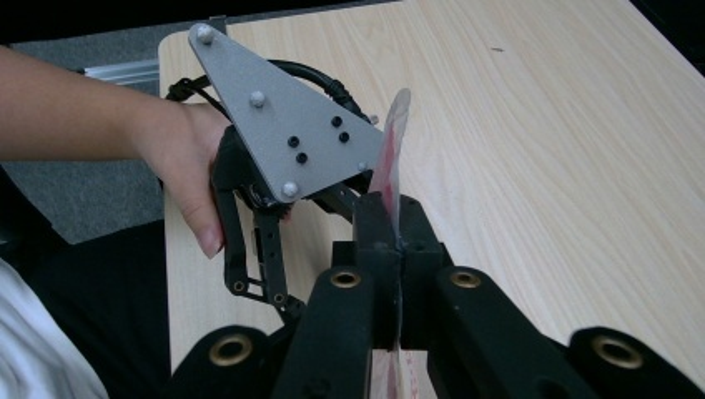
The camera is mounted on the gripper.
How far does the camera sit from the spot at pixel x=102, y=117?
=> 23.1 centimetres
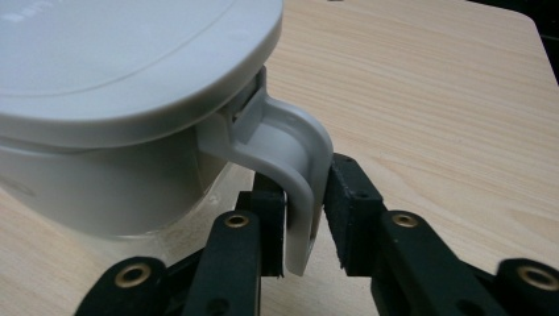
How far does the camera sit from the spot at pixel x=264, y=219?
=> 7.7 centimetres
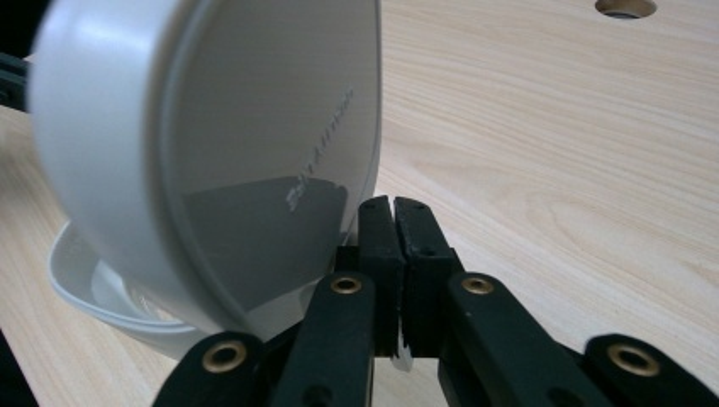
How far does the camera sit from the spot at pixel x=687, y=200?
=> 20.9 centimetres
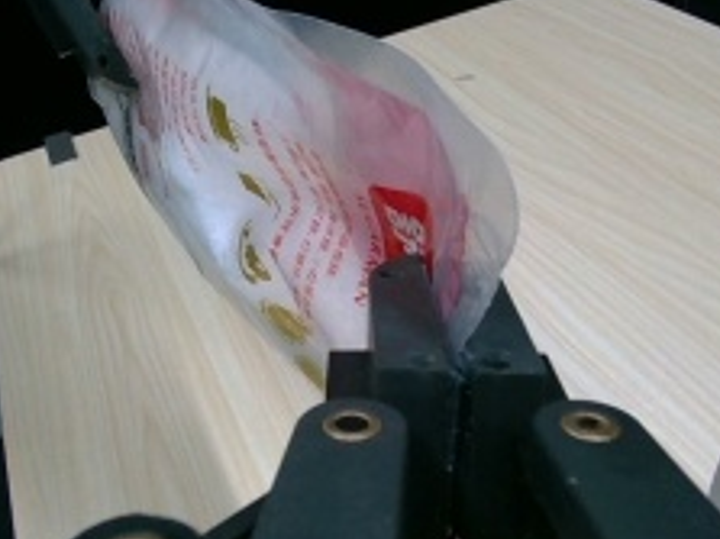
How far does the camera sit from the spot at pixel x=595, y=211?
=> 42.4 centimetres
